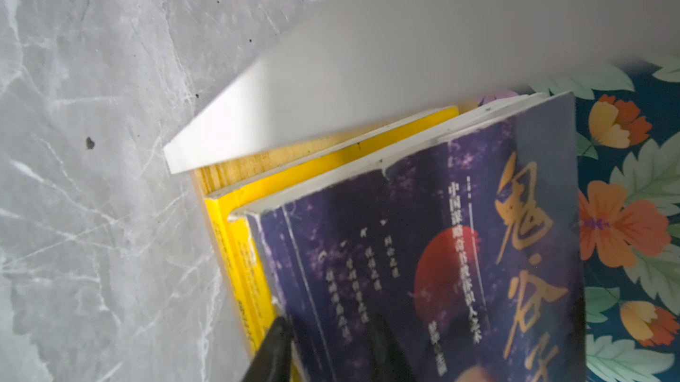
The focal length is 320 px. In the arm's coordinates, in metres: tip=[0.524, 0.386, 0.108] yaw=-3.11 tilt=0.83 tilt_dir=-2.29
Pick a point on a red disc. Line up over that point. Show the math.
Red disc: at (447, 270)
Going straight down, the gripper lands at: (323, 330)
Error right in the image ≈ 0.051 m
Error up in the image ≈ 0.009 m
Image right, in the arm's axes = (cos(yaw), sin(yaw)) = (cos(-3.11), sin(-3.11)) = (-1.000, -0.032)
Image up, in the arm's axes = (-sin(yaw), cos(yaw)) = (0.032, -1.000)
Move = error right × image right + error up × image up = 0.051 × (-1.000, -0.032) + 0.009 × (0.032, -1.000) = (-0.051, -0.011) m
Goal = tip + move = (0.524, 0.386) + (-0.051, -0.011) = (0.473, 0.375) m
Length of the move = √((-0.051)² + (-0.011)²) = 0.052 m
Lined up before the move (within 0.02 m)? 0.052 ≥ 0.02, so no
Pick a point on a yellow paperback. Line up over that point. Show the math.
Yellow paperback: at (240, 267)
Going straight down, the gripper lands at: (323, 330)
Error right in the image ≈ -0.014 m
Error up in the image ≈ 0.012 m
Image right, in the arm's axes = (cos(yaw), sin(yaw)) = (cos(-3.11), sin(-3.11)) = (-1.000, -0.032)
Image up, in the arm's axes = (-sin(yaw), cos(yaw)) = (0.032, -1.000)
Move = error right × image right + error up × image up = -0.014 × (-1.000, -0.032) + 0.012 × (0.032, -1.000) = (0.014, -0.012) m
Goal = tip + move = (0.524, 0.386) + (0.014, -0.012) = (0.538, 0.374) m
Length of the move = √(0.014² + (-0.012)²) = 0.018 m
Lined up before the move (within 0.02 m)? 0.018 < 0.02, so yes
